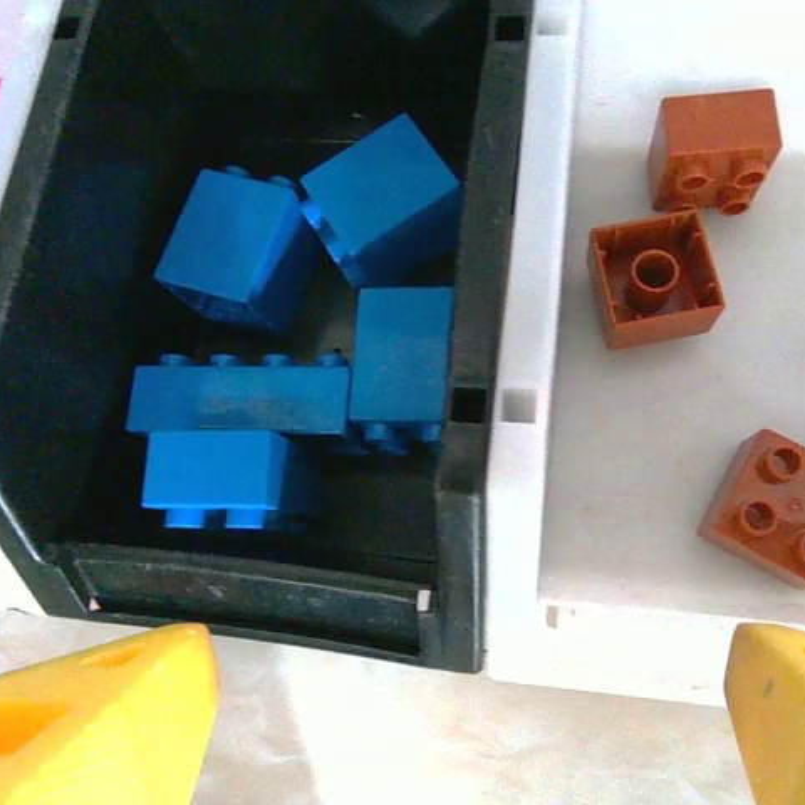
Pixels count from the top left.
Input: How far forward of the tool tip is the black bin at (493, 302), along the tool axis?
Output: 6.0 cm
